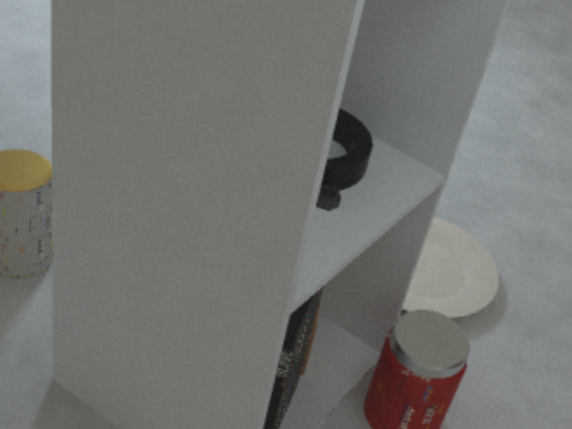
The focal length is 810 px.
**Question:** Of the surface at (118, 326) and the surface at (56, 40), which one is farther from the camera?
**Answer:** the surface at (118, 326)

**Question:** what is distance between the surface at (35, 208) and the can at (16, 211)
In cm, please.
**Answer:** approx. 1.7 cm

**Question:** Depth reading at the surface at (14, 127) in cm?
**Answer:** approx. 110.1 cm

